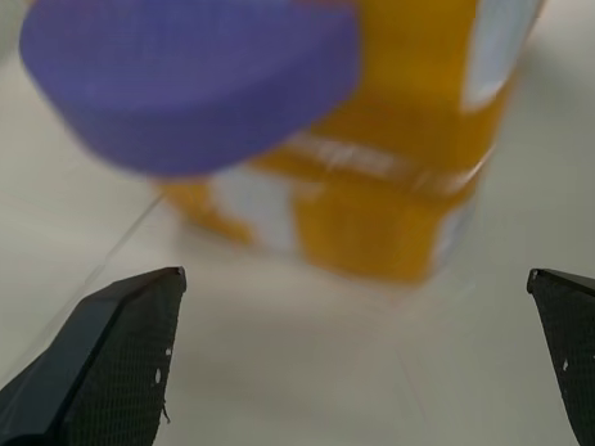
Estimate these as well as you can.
Query: How far apart are point 129,366 and point 307,261 in real space, point to point, in centimetres?
Result: Approximately 18.2 centimetres.
Query: Which is farther from the spot the photo was taken from, point 129,366 or point 318,225?
Result: Point 318,225.
Query: Say whether point 21,399 is located less than 2 centimetres from the camera that shot this. Reply YES or NO.
Result: NO.
Query: How far back from the lens is point 50,361, in centimetres?
Result: Approximately 6.5 centimetres.
Query: What's the camera's distance to point 237,215, in centimetres?
Result: Approximately 23.7 centimetres.
